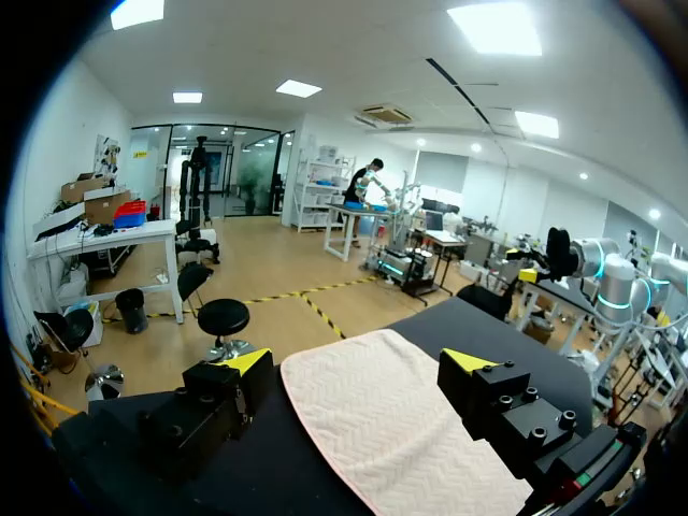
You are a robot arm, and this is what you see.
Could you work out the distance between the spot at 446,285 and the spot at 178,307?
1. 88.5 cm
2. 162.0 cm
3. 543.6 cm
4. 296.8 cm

4

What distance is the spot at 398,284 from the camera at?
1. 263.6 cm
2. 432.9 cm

1

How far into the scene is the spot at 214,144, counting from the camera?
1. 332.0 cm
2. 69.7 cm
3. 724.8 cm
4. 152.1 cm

1

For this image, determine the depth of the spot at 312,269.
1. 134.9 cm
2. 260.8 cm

2

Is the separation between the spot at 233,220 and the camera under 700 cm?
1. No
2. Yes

2

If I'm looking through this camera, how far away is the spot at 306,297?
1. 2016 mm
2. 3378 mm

1

